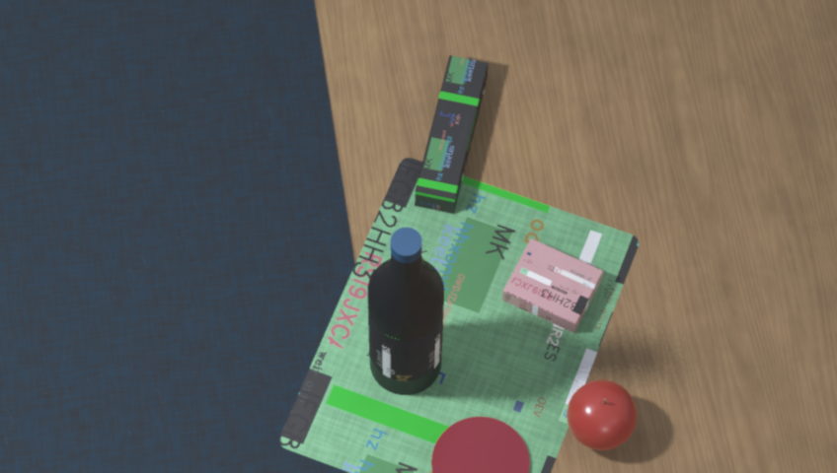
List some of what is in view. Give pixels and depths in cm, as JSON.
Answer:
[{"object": "box", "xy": [552, 285], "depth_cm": 268.3}]

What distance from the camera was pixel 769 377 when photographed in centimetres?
266.8

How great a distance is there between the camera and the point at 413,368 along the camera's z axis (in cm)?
258.9

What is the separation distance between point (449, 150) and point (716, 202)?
296 millimetres

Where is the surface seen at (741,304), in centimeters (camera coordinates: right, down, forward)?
(34.5, 7.2, 270.4)

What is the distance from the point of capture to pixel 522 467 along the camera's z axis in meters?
2.619

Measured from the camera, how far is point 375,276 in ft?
8.179

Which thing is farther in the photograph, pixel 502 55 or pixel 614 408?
pixel 502 55

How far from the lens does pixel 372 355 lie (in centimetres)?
261.2

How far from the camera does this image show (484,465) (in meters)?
2.620

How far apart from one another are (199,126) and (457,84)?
2.691ft

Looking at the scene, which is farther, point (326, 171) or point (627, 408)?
point (326, 171)

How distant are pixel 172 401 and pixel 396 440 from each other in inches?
30.26

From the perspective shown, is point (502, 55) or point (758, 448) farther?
point (502, 55)

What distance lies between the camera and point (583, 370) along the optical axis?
8.760 ft

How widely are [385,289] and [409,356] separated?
0.116 m

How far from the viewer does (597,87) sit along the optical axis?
2814mm

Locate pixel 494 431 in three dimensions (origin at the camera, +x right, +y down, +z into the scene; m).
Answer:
(0.080, 0.203, 2.636)
